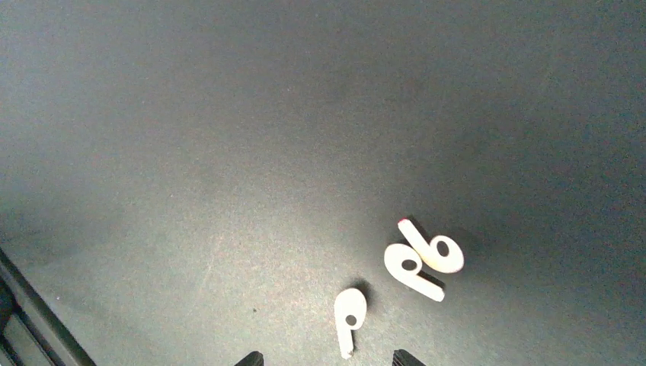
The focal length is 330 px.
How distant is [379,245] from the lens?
0.161 m

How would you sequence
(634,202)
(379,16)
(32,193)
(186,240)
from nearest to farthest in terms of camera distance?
(634,202)
(379,16)
(186,240)
(32,193)

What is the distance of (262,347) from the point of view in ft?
0.588

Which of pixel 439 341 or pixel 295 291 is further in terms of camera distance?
pixel 295 291

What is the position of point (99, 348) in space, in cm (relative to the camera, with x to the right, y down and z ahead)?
(-14.7, 11.0, 21.8)

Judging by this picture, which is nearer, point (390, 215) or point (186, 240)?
point (390, 215)

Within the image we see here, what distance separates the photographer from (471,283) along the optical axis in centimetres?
14.7

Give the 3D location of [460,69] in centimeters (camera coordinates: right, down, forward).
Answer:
(6.6, -5.3, 15.2)

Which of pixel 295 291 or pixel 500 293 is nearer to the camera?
pixel 500 293

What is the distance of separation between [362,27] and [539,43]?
8.1 centimetres

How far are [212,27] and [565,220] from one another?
20.9cm

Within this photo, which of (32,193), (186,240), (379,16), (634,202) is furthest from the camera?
(32,193)

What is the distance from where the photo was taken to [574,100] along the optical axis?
13.7 cm

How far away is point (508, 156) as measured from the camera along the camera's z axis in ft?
0.474

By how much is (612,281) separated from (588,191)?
3.7cm

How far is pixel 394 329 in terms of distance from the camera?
0.157 metres

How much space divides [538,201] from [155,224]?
20.9cm

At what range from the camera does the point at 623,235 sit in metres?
0.130

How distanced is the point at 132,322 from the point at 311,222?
14.0 centimetres

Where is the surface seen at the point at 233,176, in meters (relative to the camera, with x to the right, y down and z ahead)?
(-0.049, -0.004, 0.189)

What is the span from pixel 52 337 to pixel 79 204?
0.323ft

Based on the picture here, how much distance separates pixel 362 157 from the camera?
0.165 meters

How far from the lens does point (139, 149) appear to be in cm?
21.3
